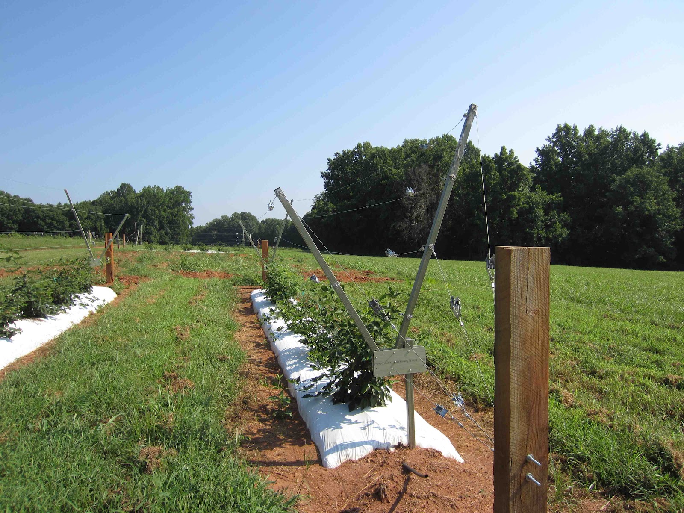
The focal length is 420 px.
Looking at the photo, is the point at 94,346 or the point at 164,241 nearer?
the point at 94,346

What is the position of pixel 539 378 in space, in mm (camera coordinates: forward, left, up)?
(1671, -792, -488)

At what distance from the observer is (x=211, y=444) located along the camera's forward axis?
112 inches

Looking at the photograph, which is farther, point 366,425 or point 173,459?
point 366,425

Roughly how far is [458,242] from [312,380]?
30.1m

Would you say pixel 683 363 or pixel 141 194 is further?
pixel 141 194

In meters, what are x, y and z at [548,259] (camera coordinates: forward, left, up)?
(1.67, -0.83, -0.01)

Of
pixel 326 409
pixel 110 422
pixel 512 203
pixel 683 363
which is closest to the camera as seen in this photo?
pixel 110 422

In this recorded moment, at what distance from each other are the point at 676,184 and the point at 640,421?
135ft

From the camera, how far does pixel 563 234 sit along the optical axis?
32844 mm

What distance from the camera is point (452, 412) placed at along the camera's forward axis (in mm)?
4094

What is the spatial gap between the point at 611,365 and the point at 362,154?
38372 mm

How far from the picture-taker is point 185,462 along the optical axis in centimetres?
256

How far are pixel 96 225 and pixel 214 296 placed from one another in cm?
3840

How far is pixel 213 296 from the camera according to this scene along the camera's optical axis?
372 inches

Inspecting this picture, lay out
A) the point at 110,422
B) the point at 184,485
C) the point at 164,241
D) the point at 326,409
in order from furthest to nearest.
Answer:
the point at 164,241 > the point at 326,409 > the point at 110,422 > the point at 184,485

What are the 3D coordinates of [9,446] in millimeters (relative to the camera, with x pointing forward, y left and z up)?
(2566, 2051, -1171)

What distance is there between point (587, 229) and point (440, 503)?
3842 centimetres

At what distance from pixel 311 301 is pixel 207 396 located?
7.98ft

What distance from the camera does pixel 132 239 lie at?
1847 inches

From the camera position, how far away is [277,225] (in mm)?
29969

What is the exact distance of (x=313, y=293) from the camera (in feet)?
24.8

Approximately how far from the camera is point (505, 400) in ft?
5.46
